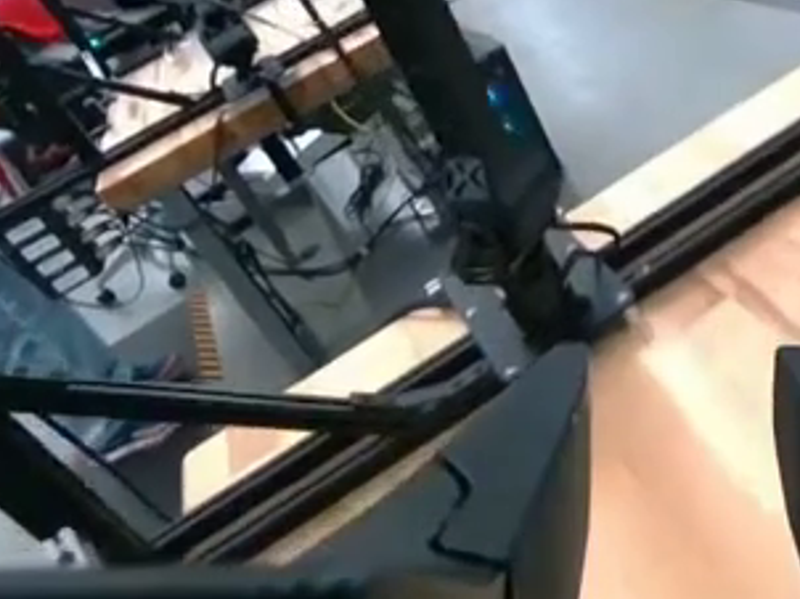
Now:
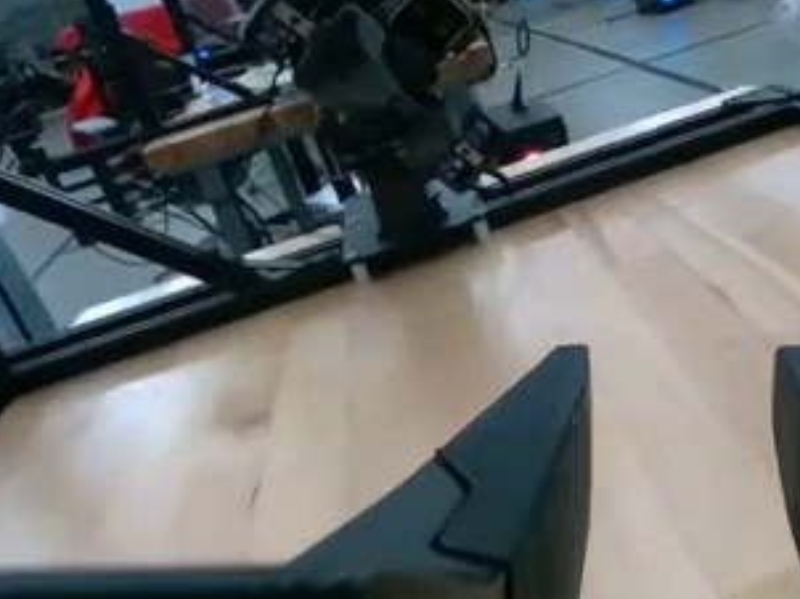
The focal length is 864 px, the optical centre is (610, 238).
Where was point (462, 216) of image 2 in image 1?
[608, 304]
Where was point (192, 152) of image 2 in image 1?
[148, 181]
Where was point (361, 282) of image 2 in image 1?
hidden
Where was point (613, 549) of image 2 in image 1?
out of view
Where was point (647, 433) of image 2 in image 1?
out of view
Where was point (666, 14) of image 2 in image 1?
out of view
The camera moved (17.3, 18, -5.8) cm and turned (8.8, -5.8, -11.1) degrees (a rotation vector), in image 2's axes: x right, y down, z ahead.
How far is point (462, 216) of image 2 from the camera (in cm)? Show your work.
Match in image 1: (608, 304)
Lens distortion: small
With the camera's turn undone = (608, 304) rotated by (-8.8, 5.8, 11.1) degrees = (670, 447)
Parallax in y = 447 - 216 = 231 px
Pixels from centre = 447 - 238 = 209 px
Depth = (focal length * move down - pixels from centre * move ahead) / parallax = (864 * 18 - 209 * (-5.8)) / 231 = (15552 - (-1212.2)) / 231 = 16764.2 / 231 = 72.6 cm
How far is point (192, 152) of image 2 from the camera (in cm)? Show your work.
Match in image 1: (148, 181)
Lens distortion: small
With the camera's turn undone = (148, 181) rotated by (-8.8, 5.8, 11.1) degrees = (263, 237)
Parallax in y = 237 - 152 = 85 px
Pixels from centre = 237 - 238 = -1 px
Depth = (focal length * move down - pixels from centre * move ahead) / parallax = (864 * 18 - (-1) * (-5.8)) / 85 = (15552 - 5.8) / 85 = 15546.2 / 85 = 182.9 cm
